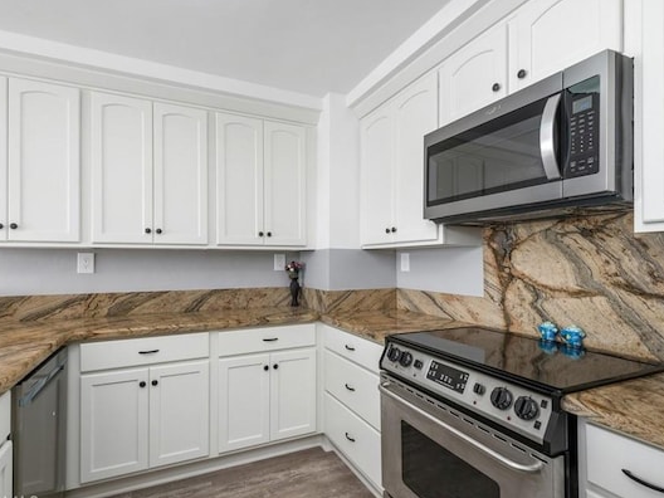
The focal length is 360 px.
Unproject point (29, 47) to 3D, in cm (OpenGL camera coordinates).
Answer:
(-158, 105, -178)

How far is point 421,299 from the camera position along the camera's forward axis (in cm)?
256

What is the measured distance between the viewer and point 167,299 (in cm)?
250

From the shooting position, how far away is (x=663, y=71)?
109 centimetres

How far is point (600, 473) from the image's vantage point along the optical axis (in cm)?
100

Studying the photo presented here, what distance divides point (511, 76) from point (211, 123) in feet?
5.78

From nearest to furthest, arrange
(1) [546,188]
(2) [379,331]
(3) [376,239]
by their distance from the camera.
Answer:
(1) [546,188] → (2) [379,331] → (3) [376,239]

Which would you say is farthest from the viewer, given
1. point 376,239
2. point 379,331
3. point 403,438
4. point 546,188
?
point 376,239

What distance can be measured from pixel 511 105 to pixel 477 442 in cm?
125

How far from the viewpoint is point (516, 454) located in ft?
3.76

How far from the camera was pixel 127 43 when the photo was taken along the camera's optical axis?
1.89 m

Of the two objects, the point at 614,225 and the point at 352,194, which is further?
the point at 352,194

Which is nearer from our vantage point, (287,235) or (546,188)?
(546,188)

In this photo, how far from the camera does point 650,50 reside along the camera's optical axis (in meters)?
1.12

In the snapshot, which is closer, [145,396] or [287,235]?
[145,396]

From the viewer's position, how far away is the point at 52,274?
2192mm

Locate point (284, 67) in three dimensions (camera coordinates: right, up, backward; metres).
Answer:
(-0.29, 1.11, -2.19)

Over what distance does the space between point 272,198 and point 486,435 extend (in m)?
1.90

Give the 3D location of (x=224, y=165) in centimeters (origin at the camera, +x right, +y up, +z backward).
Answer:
(-73, 57, -241)

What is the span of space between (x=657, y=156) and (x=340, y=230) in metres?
1.75

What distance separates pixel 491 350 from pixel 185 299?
198 cm

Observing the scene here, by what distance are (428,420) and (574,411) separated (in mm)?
570

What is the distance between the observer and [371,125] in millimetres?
2524
